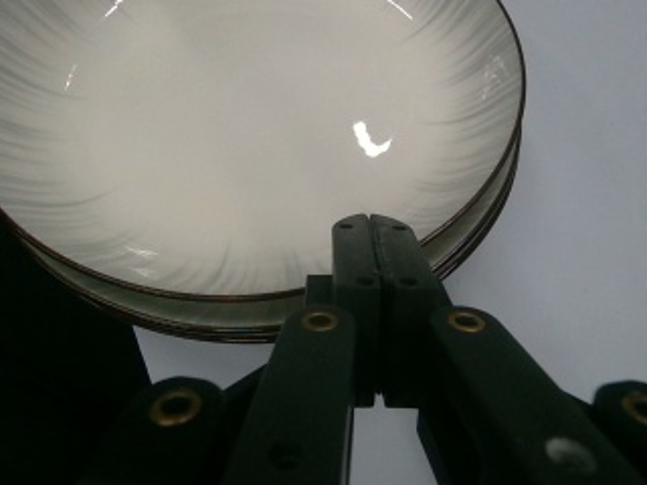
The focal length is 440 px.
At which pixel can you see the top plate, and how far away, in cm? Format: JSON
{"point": [237, 142], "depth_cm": 18.0}
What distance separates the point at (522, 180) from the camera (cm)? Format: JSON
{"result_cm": 17.6}
